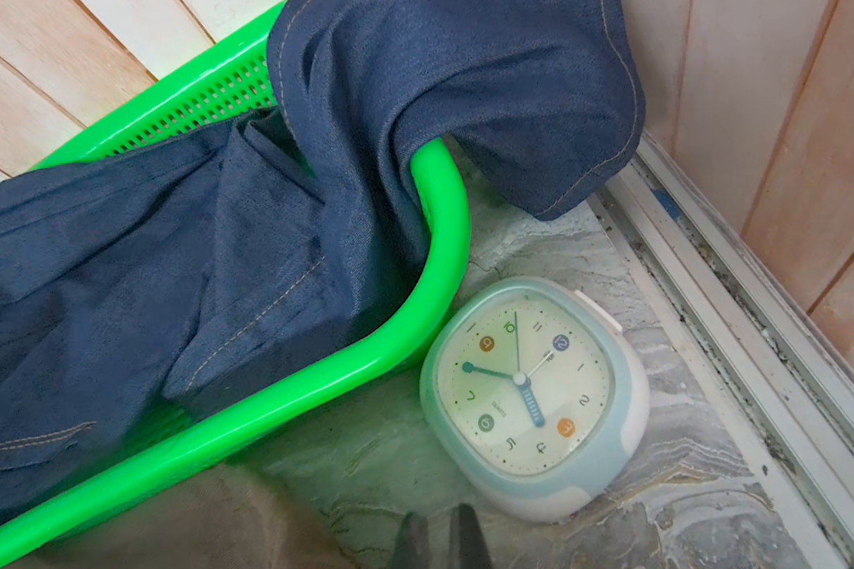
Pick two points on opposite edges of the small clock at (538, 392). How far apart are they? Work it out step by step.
Physical size ≈ 9.7 cm
Opposite edges: (462, 470), (613, 318)
Apparent size = √((613 - 462)² + (470 - 318)²) = 214 px
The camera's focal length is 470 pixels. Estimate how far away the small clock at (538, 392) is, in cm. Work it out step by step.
Depth = focal length × physical size / apparent size = 470 × 9.7 / 214 = 21.3 cm
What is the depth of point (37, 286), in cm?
34.9
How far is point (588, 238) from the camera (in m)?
0.278
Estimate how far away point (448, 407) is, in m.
0.235
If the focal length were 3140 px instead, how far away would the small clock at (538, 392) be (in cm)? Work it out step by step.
Depth = focal length × physical size / apparent size = 3140 × 9.7 / 214 = 142.3 cm
